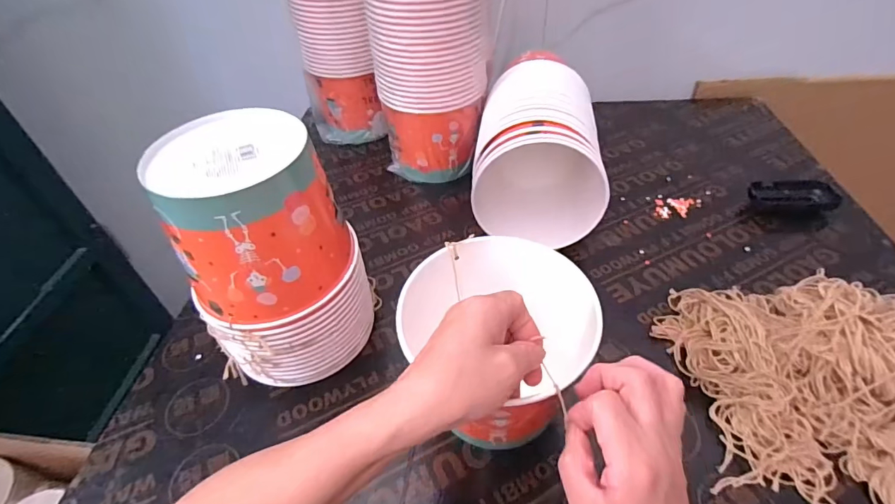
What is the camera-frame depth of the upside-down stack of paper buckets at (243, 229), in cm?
43.6
